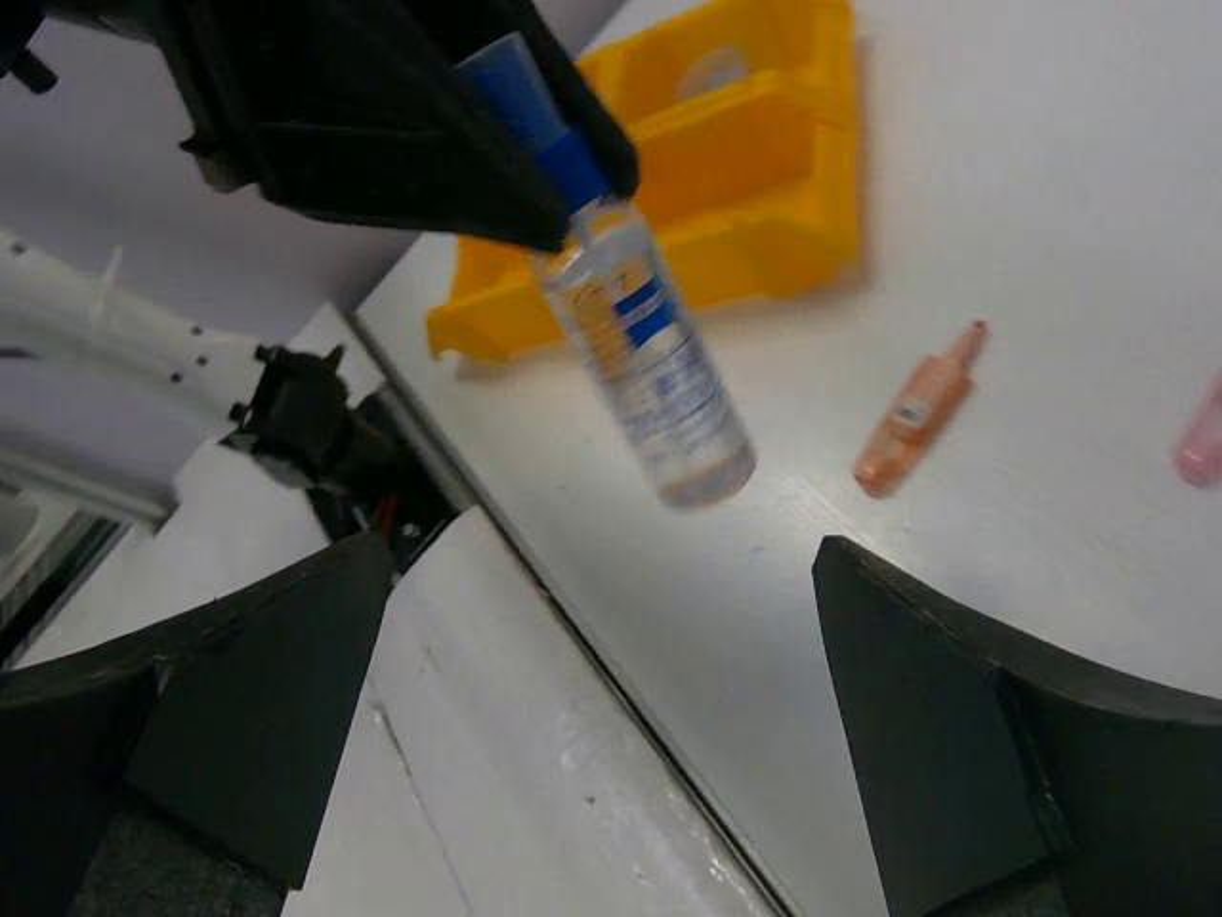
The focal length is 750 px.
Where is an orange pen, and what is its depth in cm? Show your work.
Position in the image: (940, 383)
Endpoints: (863, 486), (984, 324)
Size in pixels = √((984 - 863)² + (486 - 324)²) = 202 px
True size ≈ 11.3 cm
Distance from the camera = focal length · true size / size in pixels = 750 · 11.3 / 202 = 42.0 cm
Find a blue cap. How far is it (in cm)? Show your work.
Position in the image: (503, 71)
Endpoints: (486, 46), (585, 205)
Size in pixels = √((585 - 486)² + (205 - 46)²) = 187 px
True size ≈ 4.1 cm
Distance from the camera = focal length · true size / size in pixels = 750 · 4.1 / 187 = 16.4 cm
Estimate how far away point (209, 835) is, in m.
0.09
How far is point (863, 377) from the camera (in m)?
0.44
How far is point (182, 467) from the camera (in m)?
0.84
